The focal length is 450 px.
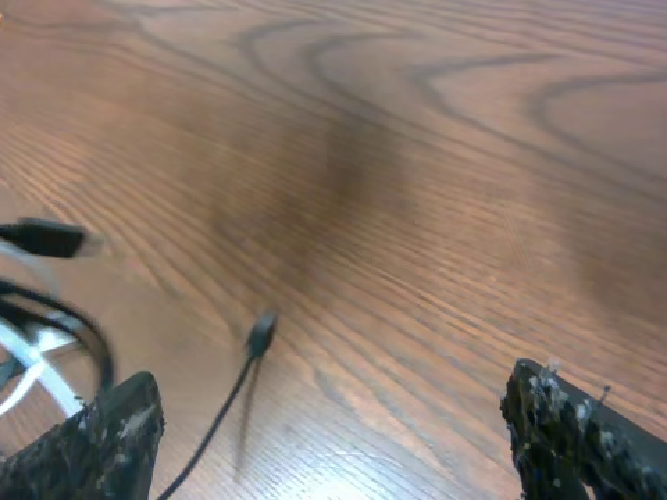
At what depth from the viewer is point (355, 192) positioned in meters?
0.348

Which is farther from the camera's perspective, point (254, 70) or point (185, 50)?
point (185, 50)

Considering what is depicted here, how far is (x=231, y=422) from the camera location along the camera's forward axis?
0.324 meters

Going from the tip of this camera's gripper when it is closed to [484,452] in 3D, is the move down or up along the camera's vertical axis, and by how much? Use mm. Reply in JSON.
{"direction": "down", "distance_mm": 82}

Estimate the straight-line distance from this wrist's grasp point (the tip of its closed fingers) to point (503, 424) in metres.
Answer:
0.205

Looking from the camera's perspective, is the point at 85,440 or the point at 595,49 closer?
the point at 85,440

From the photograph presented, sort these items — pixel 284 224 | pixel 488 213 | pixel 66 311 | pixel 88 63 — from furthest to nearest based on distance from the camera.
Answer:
pixel 88 63, pixel 66 311, pixel 284 224, pixel 488 213

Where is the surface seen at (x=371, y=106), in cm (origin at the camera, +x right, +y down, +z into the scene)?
(3.1, -11.8, 36.9)

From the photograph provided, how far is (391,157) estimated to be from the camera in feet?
1.136

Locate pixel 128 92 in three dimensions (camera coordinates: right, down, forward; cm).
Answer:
(-23.2, -17.8, 50.0)

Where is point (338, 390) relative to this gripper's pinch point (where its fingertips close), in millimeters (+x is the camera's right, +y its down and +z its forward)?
(6, 60, 208)

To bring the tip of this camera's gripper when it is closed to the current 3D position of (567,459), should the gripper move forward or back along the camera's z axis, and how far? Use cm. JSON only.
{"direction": "back", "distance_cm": 2.0}

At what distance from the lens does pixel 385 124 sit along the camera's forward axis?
0.358 m

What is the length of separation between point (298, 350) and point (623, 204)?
0.752 feet

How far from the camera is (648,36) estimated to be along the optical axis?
11.92 inches

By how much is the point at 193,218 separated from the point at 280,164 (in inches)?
3.65

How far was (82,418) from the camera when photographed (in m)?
0.071

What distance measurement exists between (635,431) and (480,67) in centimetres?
32.9

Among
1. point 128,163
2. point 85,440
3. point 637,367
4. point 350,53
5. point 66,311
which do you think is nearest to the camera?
point 85,440

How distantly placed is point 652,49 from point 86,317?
49.4 cm

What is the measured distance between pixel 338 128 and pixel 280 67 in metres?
0.102

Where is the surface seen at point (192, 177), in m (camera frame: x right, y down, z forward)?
(-0.132, -0.068, 0.418)

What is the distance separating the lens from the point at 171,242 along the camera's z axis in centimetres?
40.2

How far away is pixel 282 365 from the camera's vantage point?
323 mm

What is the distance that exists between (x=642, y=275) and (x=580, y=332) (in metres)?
0.048

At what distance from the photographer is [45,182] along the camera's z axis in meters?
0.505

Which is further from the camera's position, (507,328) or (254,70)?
(254,70)
